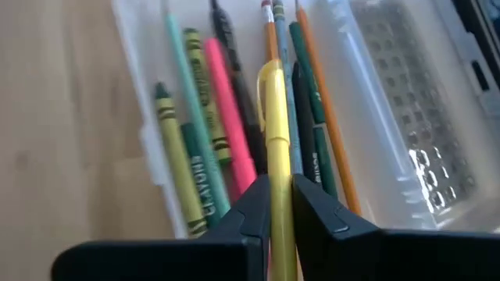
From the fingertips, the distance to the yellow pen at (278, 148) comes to 17 millimeters.
